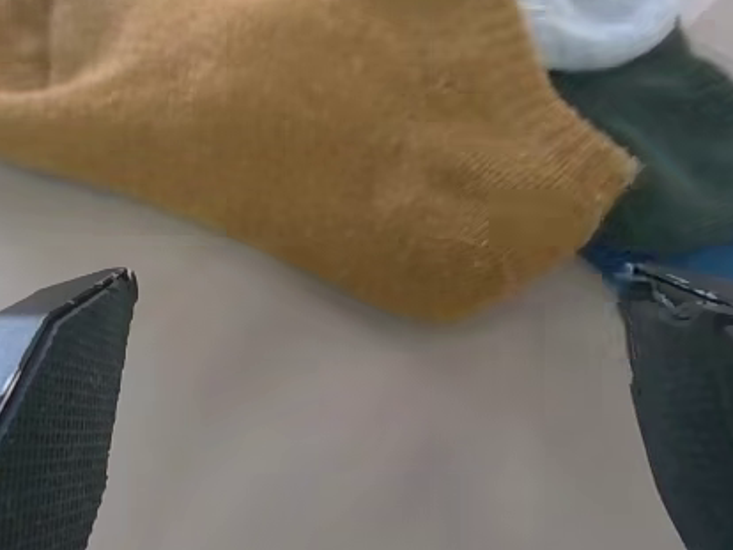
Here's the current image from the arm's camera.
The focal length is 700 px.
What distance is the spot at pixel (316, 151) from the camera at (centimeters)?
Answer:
15.4cm
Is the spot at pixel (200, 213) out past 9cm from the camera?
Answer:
yes
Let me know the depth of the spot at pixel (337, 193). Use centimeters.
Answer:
15.3cm
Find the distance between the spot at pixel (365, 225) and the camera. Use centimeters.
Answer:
15.2cm
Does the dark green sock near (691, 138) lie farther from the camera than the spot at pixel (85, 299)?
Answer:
yes
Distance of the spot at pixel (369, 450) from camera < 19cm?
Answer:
yes
